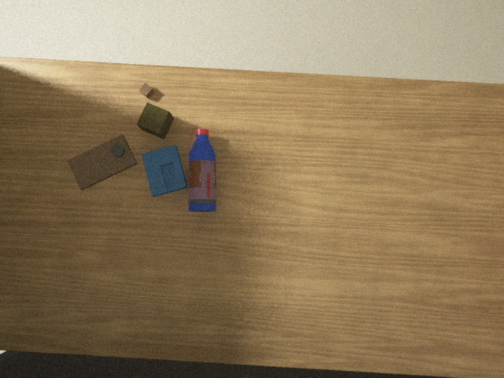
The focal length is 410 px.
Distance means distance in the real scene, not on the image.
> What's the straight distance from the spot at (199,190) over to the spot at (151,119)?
0.189 m
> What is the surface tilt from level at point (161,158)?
0°
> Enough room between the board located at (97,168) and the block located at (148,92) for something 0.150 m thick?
nope
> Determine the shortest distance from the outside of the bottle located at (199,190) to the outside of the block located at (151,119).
0.063 m
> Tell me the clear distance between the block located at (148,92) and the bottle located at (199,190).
0.140 m
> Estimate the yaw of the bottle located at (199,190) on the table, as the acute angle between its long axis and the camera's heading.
0°
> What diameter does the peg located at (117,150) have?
0.029 m
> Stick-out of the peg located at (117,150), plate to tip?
0.012 m
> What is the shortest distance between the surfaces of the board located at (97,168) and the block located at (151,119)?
0.043 m
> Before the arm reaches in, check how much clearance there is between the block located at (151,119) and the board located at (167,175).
0.022 m
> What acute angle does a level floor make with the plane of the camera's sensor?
6°
